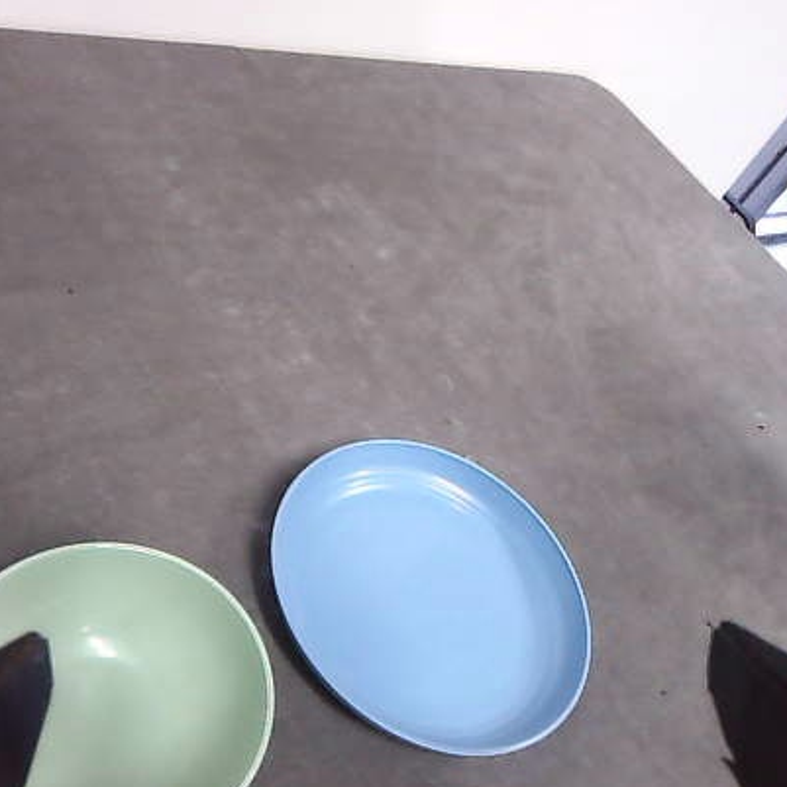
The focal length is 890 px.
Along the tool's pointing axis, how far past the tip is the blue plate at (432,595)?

35.5 cm.

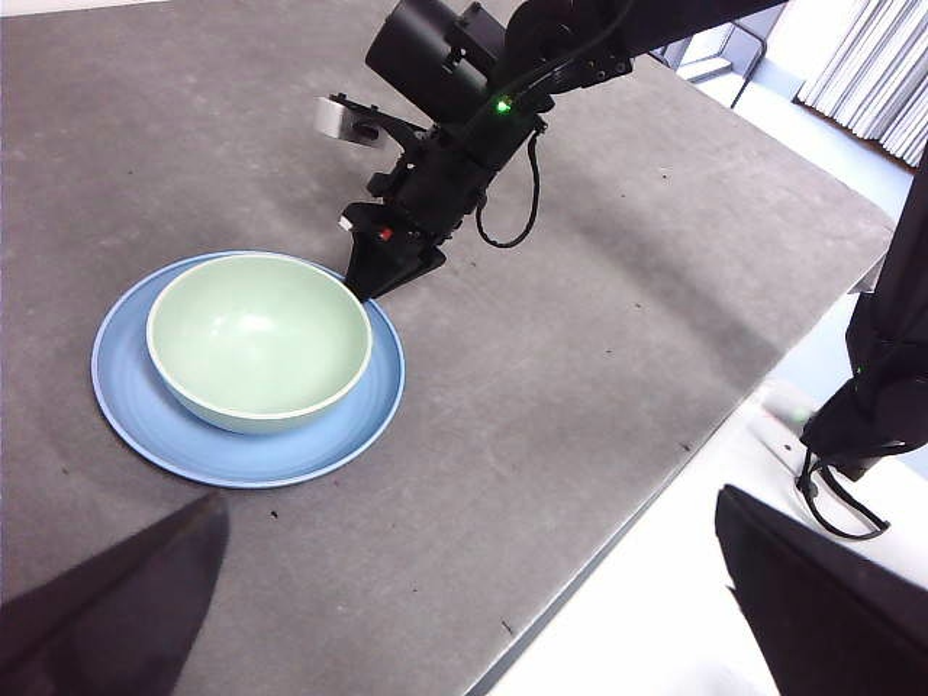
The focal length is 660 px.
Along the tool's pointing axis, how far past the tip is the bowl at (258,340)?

35.8 cm.

